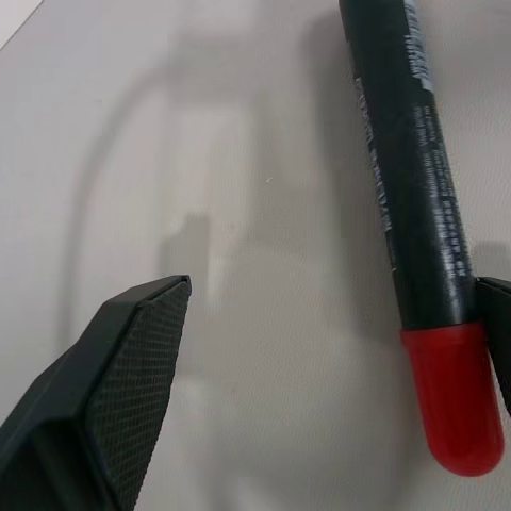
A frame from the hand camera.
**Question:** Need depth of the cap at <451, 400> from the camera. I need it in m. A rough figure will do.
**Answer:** 0.09 meters.

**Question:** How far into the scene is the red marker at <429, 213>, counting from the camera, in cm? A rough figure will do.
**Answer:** 9 centimeters.

